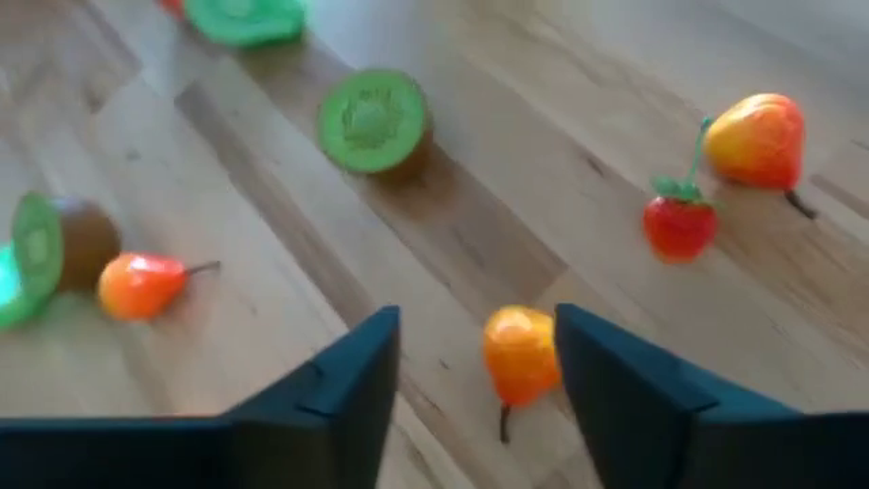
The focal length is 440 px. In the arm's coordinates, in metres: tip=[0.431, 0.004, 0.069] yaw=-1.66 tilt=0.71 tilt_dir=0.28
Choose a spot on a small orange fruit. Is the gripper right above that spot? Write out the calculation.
Small orange fruit: pixel (520, 355)
Going straight down, the gripper lands at: (515, 336)
Gap right in the picture ≈ 0.002 m
Gap up in the picture ≈ -0.007 m
Picture right, in the arm's axes = (cos(yaw), sin(yaw)) = (cos(-1.66), sin(-1.66)) = (-0.089, -0.996)
Picture up, in the arm's axes = (-sin(yaw), cos(yaw)) = (0.996, -0.089)
Move = gap right × picture right + gap up × picture up = 0.002 × (-0.089, -0.996) + (-0.007) × (0.996, -0.089) = (-0.007, -0.001) m
Goal = tip + move = (0.431, 0.004) + (-0.007, -0.001) = (0.424, 0.003) m
Length of the move = √((-0.007)² + (-0.001)²) = 0.007 m
Lined up (within 0.02 m)? 0.007 < 0.02, so yes
